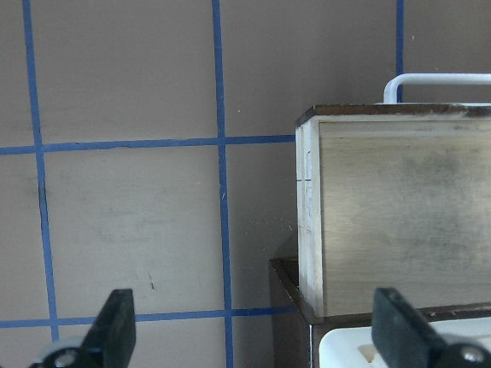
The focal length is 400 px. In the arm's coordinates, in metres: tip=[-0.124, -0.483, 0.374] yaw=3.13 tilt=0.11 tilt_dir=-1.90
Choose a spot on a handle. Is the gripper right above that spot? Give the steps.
Handle: pixel (404, 78)
Spot straight below the gripper: (230, 196)
Error right in the picture ~ 0.165 m
Error up in the picture ~ 0.124 m
Picture right, in the arm's axes = (cos(yaw), sin(yaw)) = (cos(3.13), sin(3.13)) = (-1.000, 0.012)
Picture up, in the arm's axes = (-sin(yaw), cos(yaw)) = (-0.012, -1.000)
Move = error right * picture right + error up * picture up = 0.165 * (-1.000, 0.012) + 0.124 * (-0.012, -1.000) = (-0.166, -0.122) m
Target = tip + move = (-0.124, -0.483) + (-0.166, -0.122) = (-0.290, -0.605) m
Distance to move = sqrt((-0.166)**2 + (-0.122)**2) = 0.206 m
Lined up (within 0.02 m)? 0.206 >= 0.02, so no
